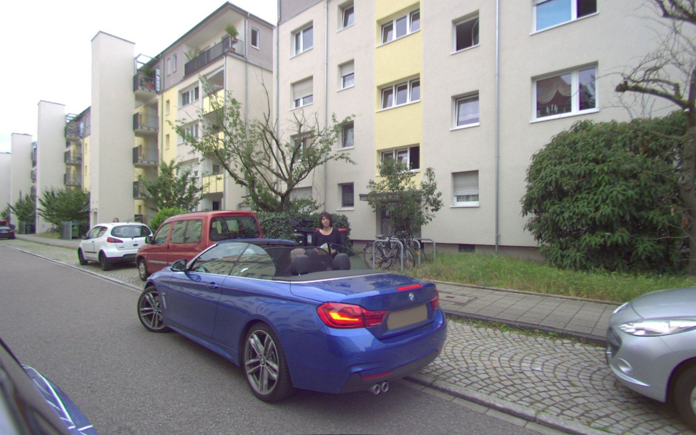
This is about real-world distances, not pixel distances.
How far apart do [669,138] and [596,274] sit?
116 inches

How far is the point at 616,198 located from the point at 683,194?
212 cm

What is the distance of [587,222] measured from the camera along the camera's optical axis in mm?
7651

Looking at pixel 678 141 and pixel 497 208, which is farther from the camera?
pixel 497 208

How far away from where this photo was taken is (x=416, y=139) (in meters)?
14.2

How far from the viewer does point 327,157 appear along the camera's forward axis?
17.4 meters

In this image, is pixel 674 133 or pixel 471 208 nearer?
pixel 674 133

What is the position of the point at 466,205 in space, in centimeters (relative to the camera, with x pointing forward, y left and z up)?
(1307, -448, 38)

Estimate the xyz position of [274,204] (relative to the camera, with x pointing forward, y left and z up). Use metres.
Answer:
(16.08, 3.02, 0.48)

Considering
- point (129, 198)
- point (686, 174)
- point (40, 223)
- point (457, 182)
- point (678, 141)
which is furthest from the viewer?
point (40, 223)

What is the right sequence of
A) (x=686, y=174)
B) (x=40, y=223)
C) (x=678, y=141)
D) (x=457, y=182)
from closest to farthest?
(x=686, y=174) < (x=678, y=141) < (x=457, y=182) < (x=40, y=223)

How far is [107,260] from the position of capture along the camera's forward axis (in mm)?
11462

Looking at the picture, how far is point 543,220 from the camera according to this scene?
9302 mm

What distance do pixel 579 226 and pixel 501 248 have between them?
4.43m

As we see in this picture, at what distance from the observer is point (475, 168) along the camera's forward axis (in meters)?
12.6

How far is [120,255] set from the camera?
38.0 ft

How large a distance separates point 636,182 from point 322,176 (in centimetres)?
1262

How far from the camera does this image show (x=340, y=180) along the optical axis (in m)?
16.8

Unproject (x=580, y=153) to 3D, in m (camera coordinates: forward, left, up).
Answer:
(8.02, -5.27, 1.35)

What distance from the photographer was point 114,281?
9688mm

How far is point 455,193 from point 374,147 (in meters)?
4.08

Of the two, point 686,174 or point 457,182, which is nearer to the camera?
point 686,174

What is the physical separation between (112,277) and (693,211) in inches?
544
